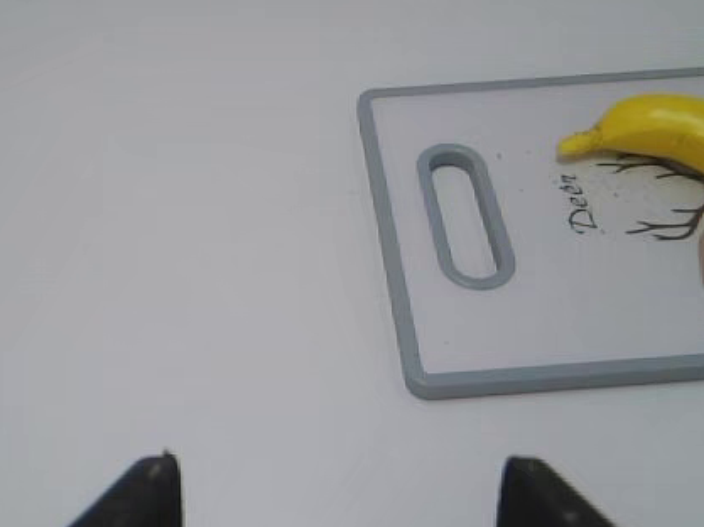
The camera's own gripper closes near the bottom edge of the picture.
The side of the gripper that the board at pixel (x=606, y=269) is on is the right.
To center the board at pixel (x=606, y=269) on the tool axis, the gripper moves 143 mm right and 64 mm down.
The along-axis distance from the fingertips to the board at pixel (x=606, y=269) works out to 310 mm.
